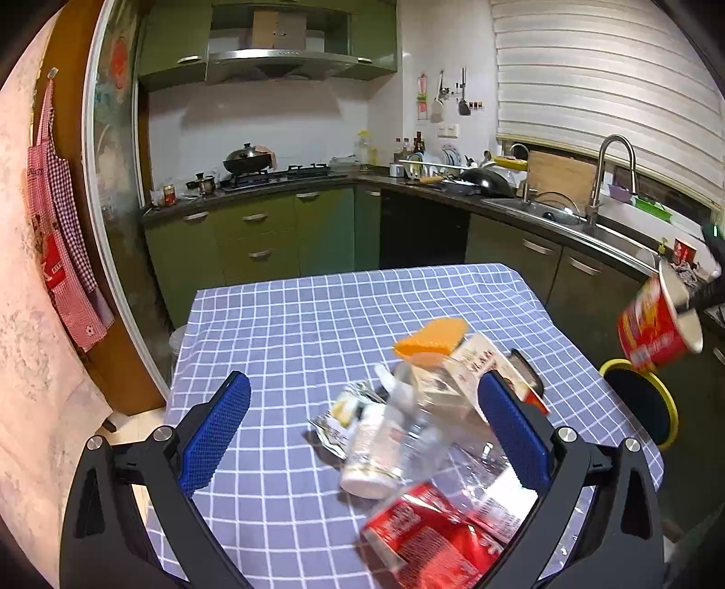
Operator: How far away does the surface at 460,218 sit from the point where this was shot? Answer in inches.
Robot: Close to 41.4 in.
Operator: Which of these is closer to the viewer: the surface at 268,243 or the surface at 326,465?
Robot: Pretty sure it's the surface at 326,465.
Operator: ok so the surface at 170,343 and the surface at 386,379, which one is further away from the camera in this shot
Robot: It would be the surface at 170,343.
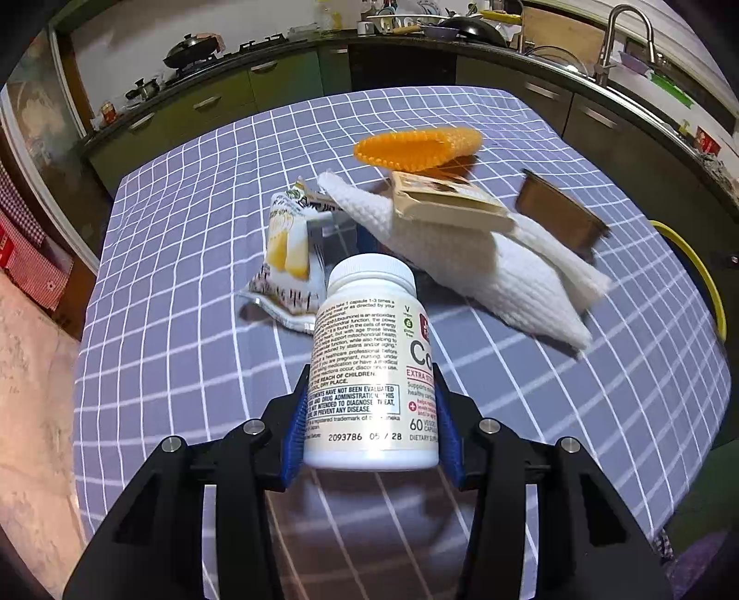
Operator: How far away does the surface at 263,354 sit from the point where this was shot? Answer in inches.
Robot: Close to 5.7 in.
Operator: Which of these is closer to the viewer: the surface at 304,540 or the surface at 516,252?
Robot: Pretty sure it's the surface at 304,540.
Operator: ok so the surface at 467,491 and the surface at 536,339, which one is further away from the camera in this shot
Robot: It would be the surface at 536,339.
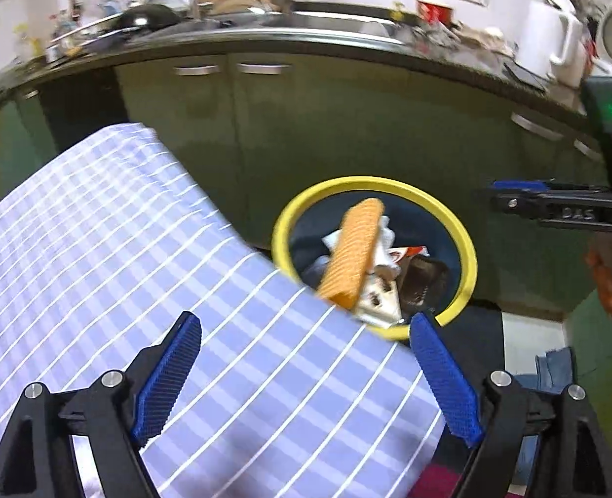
Operator: How far away does the surface at 450,91 sit from the point where this was shot? Answer in inches.
Robot: Close to 20.1 in.
Operator: Which of these is closer to the viewer: the surface at 473,382 or the surface at 251,175?
Robot: Pretty sure it's the surface at 473,382.
Operator: ok so the surface at 164,397 and the surface at 189,430, which one is further away from the camera in this shot
Robot: It would be the surface at 189,430.
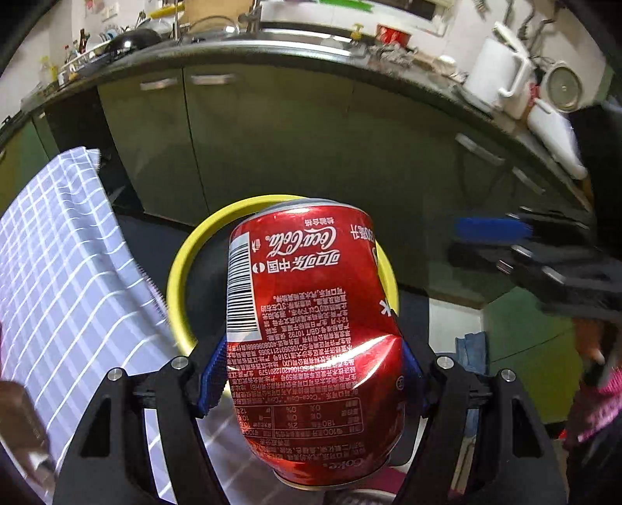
Operator: How far away does the surface at 318,309 sit from the point where this was shot? Answer in inches.
Robot: Close to 3.2 in.
Operator: Which of these is closer to the viewer: the surface at 359,299 or the surface at 395,234?
Robot: Pretty sure it's the surface at 359,299.
Operator: ok so the surface at 161,113 and the surface at 379,105, which one is further away from the camera in this shot
Robot: It would be the surface at 161,113.
